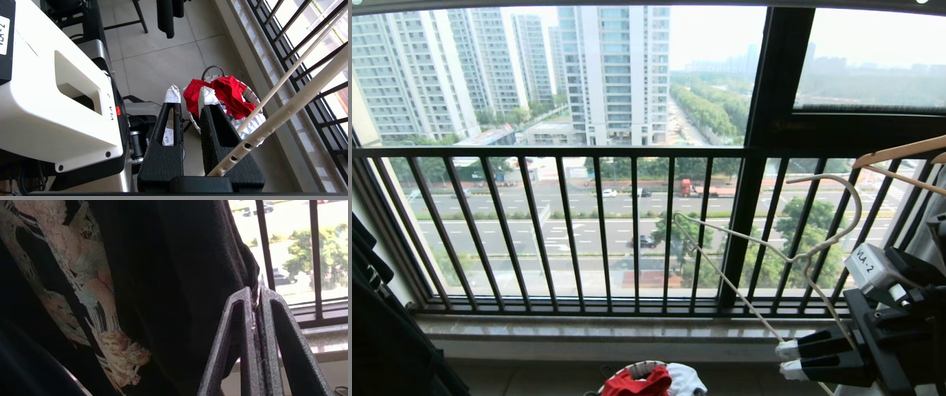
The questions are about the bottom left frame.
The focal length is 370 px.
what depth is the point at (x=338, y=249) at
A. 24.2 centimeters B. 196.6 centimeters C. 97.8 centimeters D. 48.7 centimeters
C.
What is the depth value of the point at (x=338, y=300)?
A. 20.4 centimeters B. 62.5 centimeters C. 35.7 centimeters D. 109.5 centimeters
D.
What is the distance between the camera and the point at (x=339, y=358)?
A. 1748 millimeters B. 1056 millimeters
B.
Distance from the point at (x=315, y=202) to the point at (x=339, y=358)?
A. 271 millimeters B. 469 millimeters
B.
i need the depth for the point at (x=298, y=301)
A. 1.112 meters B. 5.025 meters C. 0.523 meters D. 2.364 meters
A.
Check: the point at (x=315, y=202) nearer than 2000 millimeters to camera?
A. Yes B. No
A.
